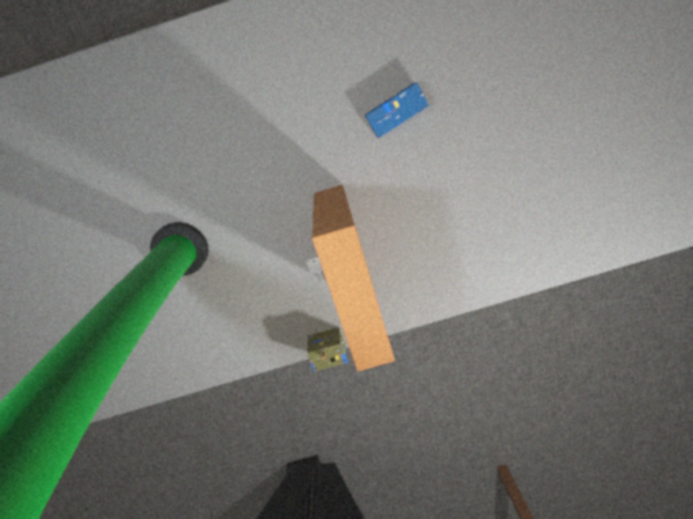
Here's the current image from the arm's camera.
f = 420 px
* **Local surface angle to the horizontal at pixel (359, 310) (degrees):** 0°
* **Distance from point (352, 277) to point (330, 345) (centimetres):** 28 centimetres
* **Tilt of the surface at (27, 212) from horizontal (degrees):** 0°
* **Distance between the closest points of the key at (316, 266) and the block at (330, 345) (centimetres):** 10 centimetres
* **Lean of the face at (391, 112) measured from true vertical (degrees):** 90°
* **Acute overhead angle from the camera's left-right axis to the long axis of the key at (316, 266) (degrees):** 71°
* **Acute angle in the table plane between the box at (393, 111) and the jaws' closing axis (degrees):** 31°
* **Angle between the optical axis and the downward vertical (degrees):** 21°
